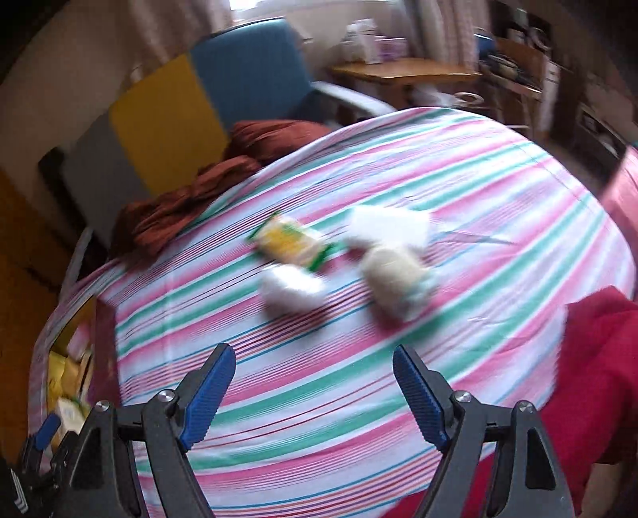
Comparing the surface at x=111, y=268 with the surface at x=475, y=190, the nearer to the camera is the surface at x=475, y=190.
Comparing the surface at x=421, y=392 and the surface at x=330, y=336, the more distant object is the surface at x=330, y=336.
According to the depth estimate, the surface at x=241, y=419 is eight inches from the camera.
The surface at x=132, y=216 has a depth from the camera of fourteen inches.
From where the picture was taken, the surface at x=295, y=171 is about fifteen inches away.
